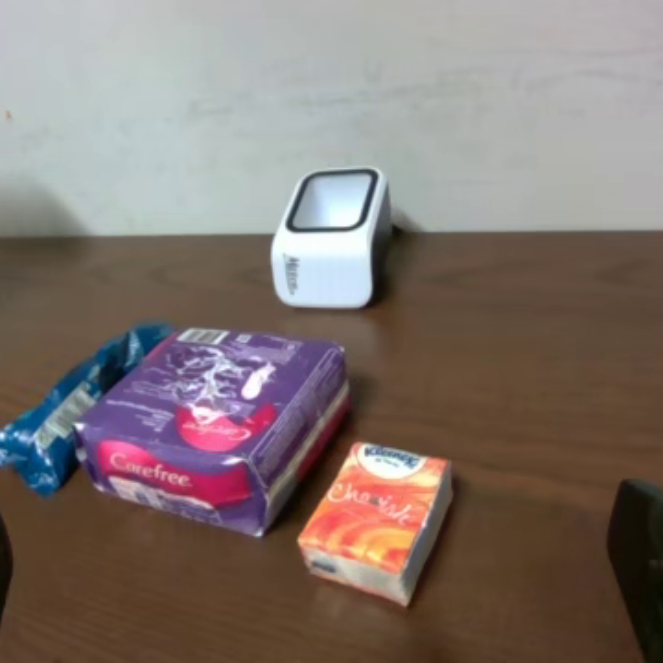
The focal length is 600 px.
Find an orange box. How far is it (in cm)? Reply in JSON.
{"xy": [367, 536], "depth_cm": 27.0}
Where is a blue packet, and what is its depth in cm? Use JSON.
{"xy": [32, 444], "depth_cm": 36.7}
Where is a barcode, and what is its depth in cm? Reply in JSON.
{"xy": [212, 337], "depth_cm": 38.9}
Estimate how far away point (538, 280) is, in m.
0.49
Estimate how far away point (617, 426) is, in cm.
33.9
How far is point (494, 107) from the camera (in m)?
0.54
